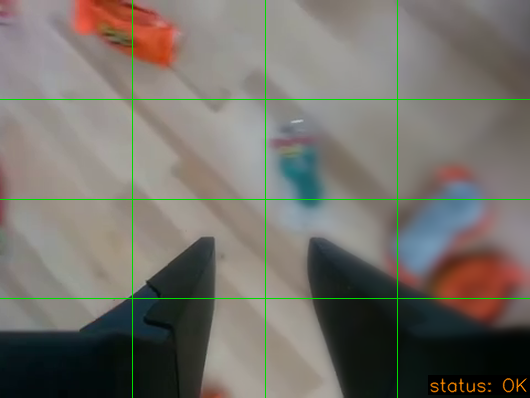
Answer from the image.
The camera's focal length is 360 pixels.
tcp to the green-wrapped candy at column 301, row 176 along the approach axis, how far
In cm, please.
13.4cm.
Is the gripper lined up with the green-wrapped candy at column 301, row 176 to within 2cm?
No.
